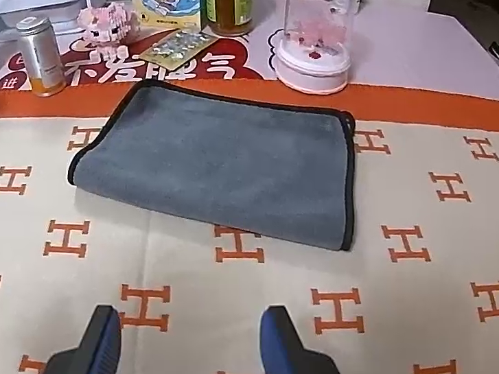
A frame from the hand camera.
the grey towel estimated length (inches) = 11.5
